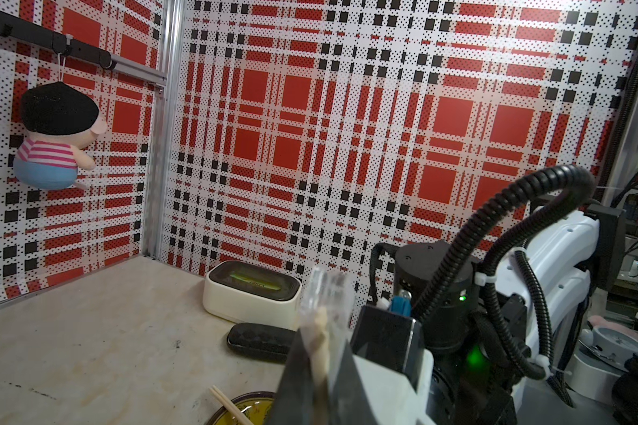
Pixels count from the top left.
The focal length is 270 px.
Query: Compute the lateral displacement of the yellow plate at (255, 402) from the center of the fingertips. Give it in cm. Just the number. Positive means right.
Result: -8.8
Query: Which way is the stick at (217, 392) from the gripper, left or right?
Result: left
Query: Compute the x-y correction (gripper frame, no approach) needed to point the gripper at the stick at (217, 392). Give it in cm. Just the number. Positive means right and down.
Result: (-13.8, 31.9)
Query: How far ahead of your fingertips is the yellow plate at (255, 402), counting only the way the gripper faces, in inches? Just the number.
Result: 6.0
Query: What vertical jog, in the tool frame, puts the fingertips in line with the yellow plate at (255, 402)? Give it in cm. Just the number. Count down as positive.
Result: 34.0
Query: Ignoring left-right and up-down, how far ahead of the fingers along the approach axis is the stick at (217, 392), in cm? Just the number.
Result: 15.3
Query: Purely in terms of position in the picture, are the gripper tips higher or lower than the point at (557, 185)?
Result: lower
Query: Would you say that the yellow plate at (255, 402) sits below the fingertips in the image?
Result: yes
